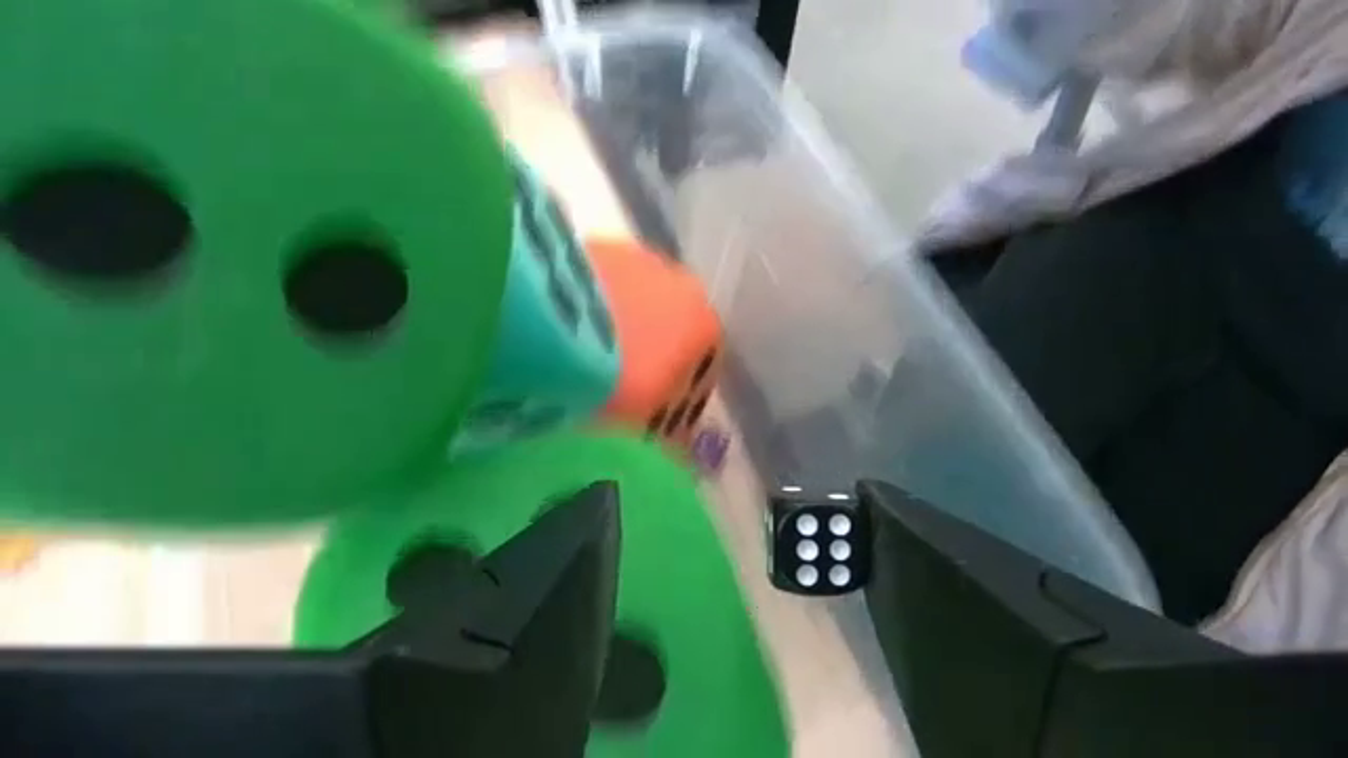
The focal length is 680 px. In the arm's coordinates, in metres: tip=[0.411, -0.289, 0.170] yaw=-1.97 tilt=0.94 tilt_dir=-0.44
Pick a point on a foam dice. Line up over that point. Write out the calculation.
Foam dice: at (816, 523)
Going straight down, the gripper lands at: (728, 548)
Error right in the picture ≈ 0.009 m
Error up in the picture ≈ -0.006 m, after correcting for the viewing angle (in raw pixels, the point is above the landing spot)
Picture right, in the arm's axes = (cos(yaw), sin(yaw)) = (cos(-1.97), sin(-1.97)) = (-0.389, -0.921)
Picture up, in the arm's axes = (-sin(yaw), cos(yaw)) = (0.921, -0.389)
Move = error right × picture right + error up × picture up = 0.009 × (-0.389, -0.921) + (-0.006) × (0.921, -0.389) = (-0.009, -0.006) m
New position = tip + move = (0.411, -0.289) + (-0.009, -0.006) = (0.402, -0.295) m
Length of the move = √((-0.009)² + (-0.006)²) = 0.011 m
Lined up before the move (within 0.02 m)? 0.011 < 0.02, so yes
